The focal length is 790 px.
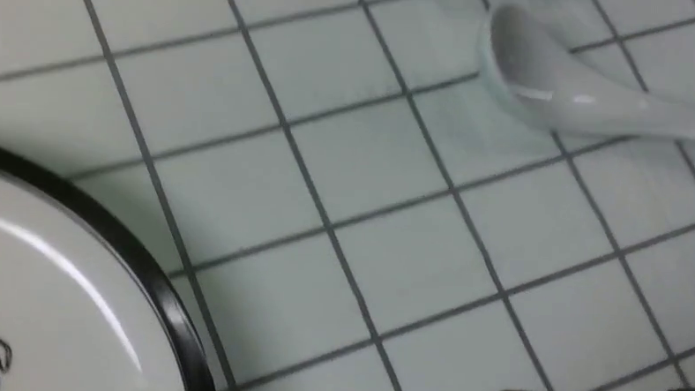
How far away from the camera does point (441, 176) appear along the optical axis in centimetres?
28.3

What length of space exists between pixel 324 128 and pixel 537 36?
96mm

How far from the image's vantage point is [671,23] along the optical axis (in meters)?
0.347

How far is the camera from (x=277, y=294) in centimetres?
24.7

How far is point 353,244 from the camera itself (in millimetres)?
262

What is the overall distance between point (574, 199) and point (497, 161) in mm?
31

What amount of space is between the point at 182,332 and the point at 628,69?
0.706ft

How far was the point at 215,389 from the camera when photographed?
20.8cm

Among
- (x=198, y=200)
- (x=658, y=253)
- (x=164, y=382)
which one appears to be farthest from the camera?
(x=658, y=253)

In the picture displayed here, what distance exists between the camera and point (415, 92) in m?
0.295

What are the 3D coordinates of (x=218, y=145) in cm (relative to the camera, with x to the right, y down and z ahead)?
(-4.3, -1.7, 26.4)

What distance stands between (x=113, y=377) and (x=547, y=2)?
0.223 m

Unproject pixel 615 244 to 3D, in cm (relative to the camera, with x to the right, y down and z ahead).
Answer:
(9.5, 1.8, 29.1)

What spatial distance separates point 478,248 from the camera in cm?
27.5

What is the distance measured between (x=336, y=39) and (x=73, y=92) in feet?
0.314

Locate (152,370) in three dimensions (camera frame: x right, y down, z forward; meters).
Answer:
(-0.053, 0.047, 0.212)

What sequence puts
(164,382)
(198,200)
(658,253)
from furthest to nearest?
(658,253), (198,200), (164,382)

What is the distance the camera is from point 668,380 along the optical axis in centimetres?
27.4

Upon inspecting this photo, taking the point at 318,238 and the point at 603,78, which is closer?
the point at 318,238

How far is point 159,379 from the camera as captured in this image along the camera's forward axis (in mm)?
211

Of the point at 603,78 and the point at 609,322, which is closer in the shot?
the point at 609,322

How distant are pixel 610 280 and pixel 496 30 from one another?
100 mm
